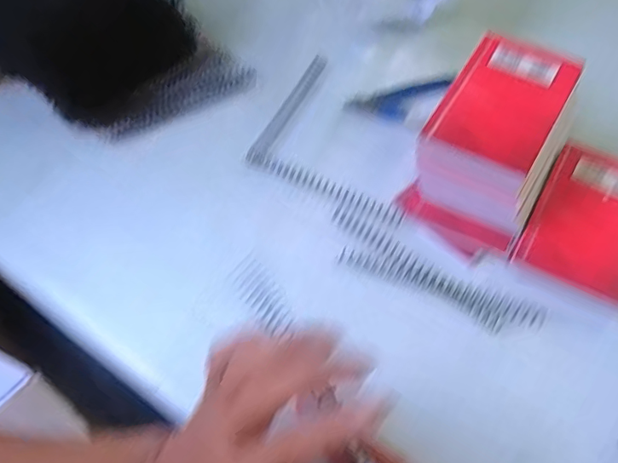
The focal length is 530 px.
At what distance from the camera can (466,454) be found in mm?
334

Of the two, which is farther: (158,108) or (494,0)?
(494,0)

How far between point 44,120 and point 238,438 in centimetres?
40.1

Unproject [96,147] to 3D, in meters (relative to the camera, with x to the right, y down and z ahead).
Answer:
(-0.198, -0.078, 0.505)

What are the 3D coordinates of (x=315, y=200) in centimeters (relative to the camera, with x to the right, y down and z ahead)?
(0.6, -2.6, 44.1)

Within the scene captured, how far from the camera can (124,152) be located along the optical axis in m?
0.503

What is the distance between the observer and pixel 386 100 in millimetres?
502

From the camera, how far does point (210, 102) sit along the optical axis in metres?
0.523

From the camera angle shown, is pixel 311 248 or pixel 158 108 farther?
pixel 158 108

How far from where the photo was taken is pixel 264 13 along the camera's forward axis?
560 millimetres

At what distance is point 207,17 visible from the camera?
1.859 ft

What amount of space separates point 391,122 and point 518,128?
0.402 feet

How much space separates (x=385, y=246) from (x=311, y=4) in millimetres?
286

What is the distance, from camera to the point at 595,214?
15.49 inches

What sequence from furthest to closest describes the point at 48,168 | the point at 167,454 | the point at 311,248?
1. the point at 48,168
2. the point at 311,248
3. the point at 167,454

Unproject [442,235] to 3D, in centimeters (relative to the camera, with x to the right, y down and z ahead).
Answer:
(10.3, 0.3, 40.5)

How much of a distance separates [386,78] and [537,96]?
0.159 meters

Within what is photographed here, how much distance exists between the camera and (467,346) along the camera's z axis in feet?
1.200

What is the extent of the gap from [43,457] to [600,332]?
0.348 metres

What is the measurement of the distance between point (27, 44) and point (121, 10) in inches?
3.91

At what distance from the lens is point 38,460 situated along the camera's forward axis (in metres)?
0.291

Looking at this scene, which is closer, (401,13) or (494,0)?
(401,13)

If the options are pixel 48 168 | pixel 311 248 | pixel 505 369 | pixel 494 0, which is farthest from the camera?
pixel 494 0
